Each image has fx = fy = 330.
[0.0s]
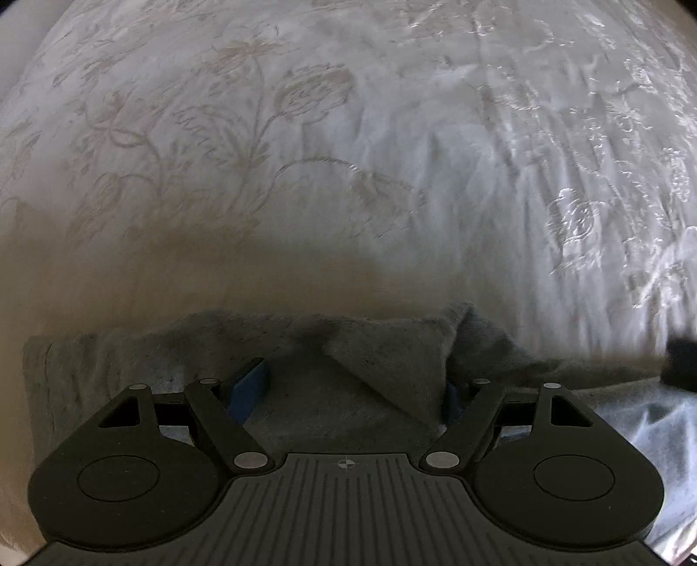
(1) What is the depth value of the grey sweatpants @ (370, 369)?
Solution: around 130 mm
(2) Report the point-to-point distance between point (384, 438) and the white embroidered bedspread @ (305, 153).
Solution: around 144 mm
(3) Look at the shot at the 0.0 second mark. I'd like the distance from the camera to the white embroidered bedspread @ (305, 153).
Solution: around 157 mm
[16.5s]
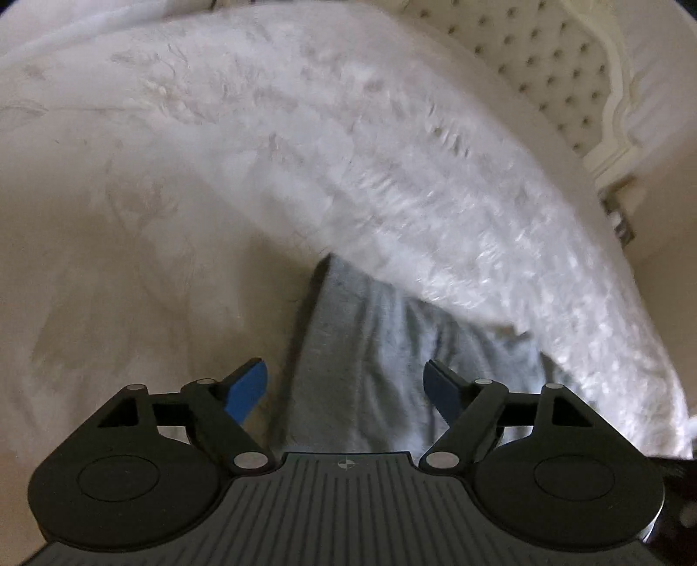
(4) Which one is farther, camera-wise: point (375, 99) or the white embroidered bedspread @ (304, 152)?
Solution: point (375, 99)
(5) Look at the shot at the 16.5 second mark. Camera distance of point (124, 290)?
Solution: around 150 mm
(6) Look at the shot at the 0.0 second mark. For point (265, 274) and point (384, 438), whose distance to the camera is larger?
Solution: point (265, 274)
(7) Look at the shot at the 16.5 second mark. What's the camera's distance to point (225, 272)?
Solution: around 193 mm
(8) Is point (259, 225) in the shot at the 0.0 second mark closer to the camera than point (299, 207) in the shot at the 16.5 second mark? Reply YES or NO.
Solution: YES
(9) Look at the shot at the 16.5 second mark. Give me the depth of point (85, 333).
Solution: around 131 mm
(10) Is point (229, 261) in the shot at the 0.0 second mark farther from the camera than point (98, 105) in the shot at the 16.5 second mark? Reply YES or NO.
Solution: NO
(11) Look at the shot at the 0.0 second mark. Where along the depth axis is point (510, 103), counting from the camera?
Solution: around 165 mm
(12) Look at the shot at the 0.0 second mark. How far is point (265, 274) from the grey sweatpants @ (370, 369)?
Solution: around 68 mm
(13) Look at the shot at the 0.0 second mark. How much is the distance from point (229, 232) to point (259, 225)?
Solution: around 17 mm
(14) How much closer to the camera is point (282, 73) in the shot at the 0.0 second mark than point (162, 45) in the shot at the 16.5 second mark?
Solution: 90 mm
